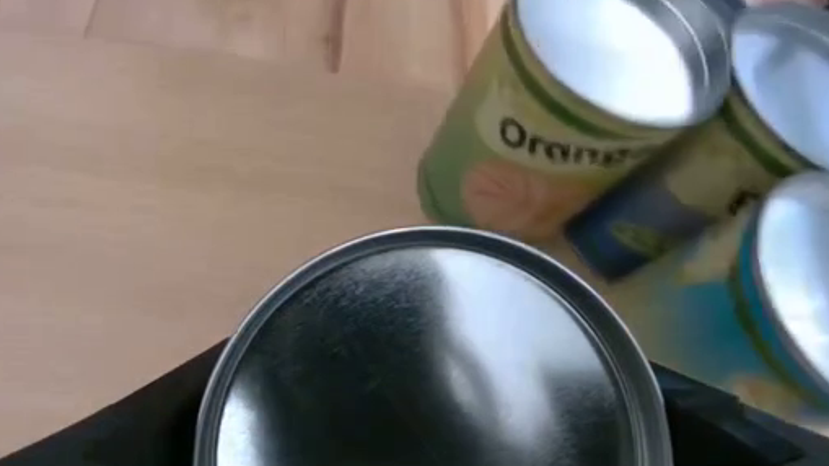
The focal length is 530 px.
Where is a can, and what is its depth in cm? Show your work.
Pixel: (601, 67)
Edge pixels: (477, 56), (654, 152)
Span in pixels = √((654 − 477)² + (152 − 56)²) = 201 px
True span ≈ 6.1 cm
Distance = focal length × true span / span in pixels = 530 × 6.1 / 201 = 16.1 cm
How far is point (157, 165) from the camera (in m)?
0.215
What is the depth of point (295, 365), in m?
0.076
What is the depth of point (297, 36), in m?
0.303
